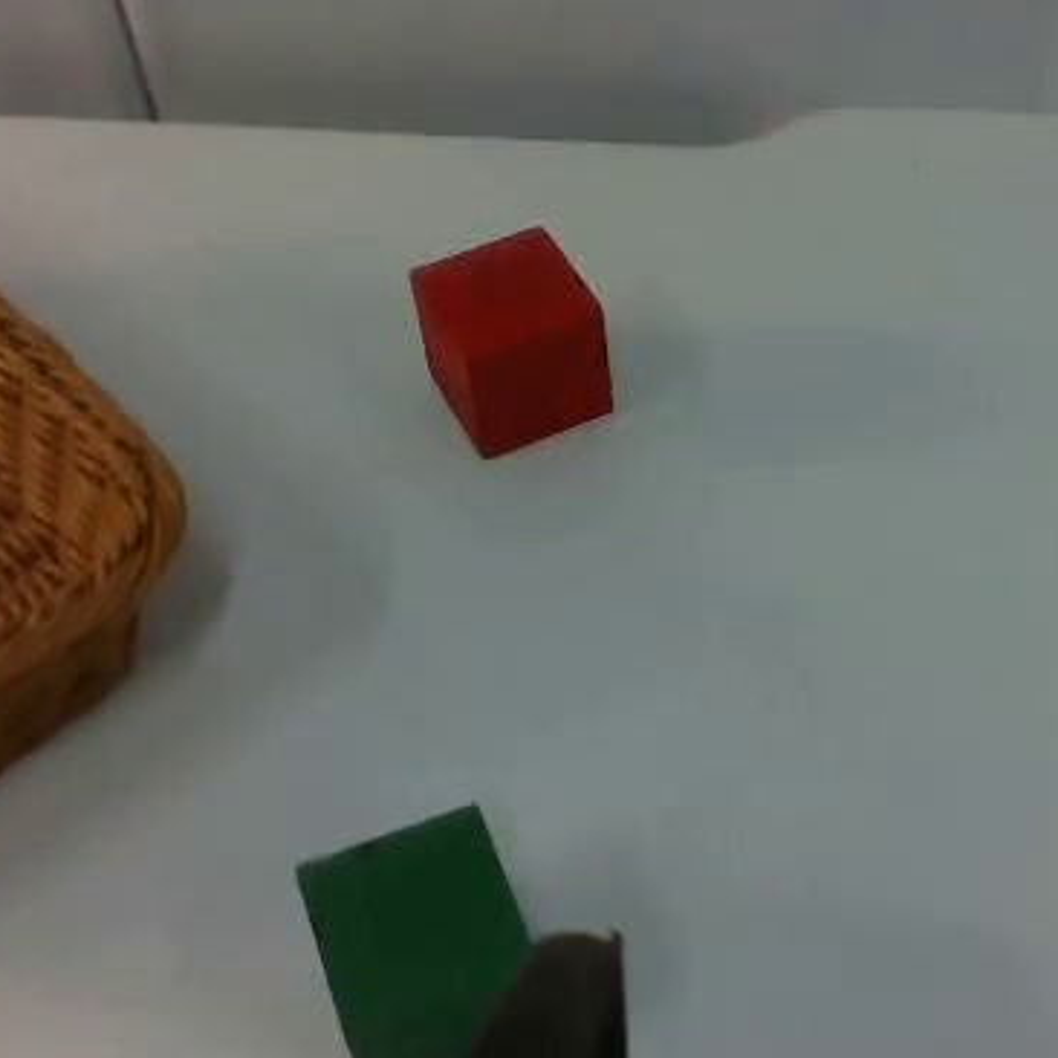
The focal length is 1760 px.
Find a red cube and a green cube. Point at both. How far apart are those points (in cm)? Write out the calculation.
Red cube: pixel (513, 336), depth ~ 56.1 cm
Green cube: pixel (409, 955), depth ~ 42.5 cm
Gap in the image plane ~ 16.8 cm
Depth gap = 56.1 - 42.5 = 13.6 cm
Straight-line distance = sqrt(gap in the image plane**2 + depth gap**2) = sqrt(16.8**2 + 13.6**2) = 21.6 cm
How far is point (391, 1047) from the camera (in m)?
0.42
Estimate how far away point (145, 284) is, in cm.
65.5
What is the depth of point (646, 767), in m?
0.51
